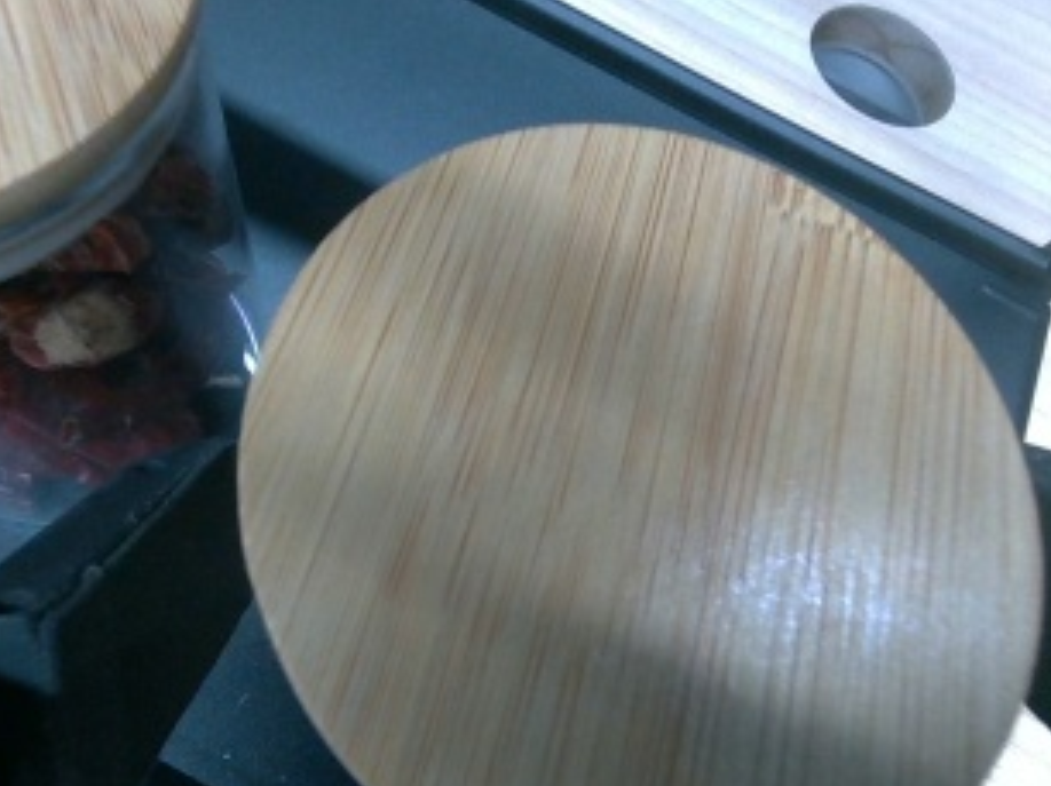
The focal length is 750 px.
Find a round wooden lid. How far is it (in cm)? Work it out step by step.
Pixel: (640, 509)
Edges: (242, 470), (1025, 475)
Span in the image = √((1025 − 242)² + (475 − 470)²) = 783 px
Physical span ≈ 5.6 cm
Depth = focal length × physical span ÷ span in the image = 750 × 5.6 ÷ 783 = 5.4 cm
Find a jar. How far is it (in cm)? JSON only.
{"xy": [22, 334], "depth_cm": 8.0}
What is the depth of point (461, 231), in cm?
5.7
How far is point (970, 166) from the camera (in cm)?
23.3
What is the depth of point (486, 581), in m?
0.048
